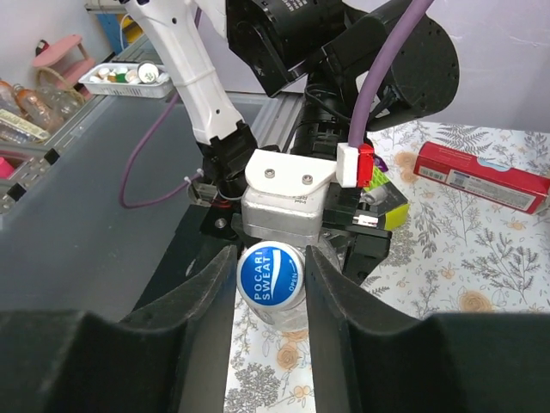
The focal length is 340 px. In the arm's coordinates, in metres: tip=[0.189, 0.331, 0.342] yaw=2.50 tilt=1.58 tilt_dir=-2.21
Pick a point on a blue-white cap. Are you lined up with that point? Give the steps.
Blue-white cap: at (270, 268)
Where the gripper would land if lowered straight down: (272, 253)
Gap right in the image ≈ -0.001 m
Gap up in the image ≈ -0.009 m
Image right, in the arm's axes = (cos(yaw), sin(yaw)) = (cos(2.50), sin(2.50)) = (-0.801, 0.598)
Image up, in the arm's axes = (-sin(yaw), cos(yaw)) = (-0.598, -0.801)
Move = gap right * image right + gap up * image up = -0.001 * (-0.801, 0.598) + (-0.009) * (-0.598, -0.801) = (0.006, 0.007) m
New position = tip + move = (0.189, 0.331) + (0.006, 0.007) = (0.195, 0.338) m
Length of the move = sqrt(0.006^2 + 0.007^2) = 0.009 m
Lined up (within 0.02 m)? 0.009 < 0.02, so yes
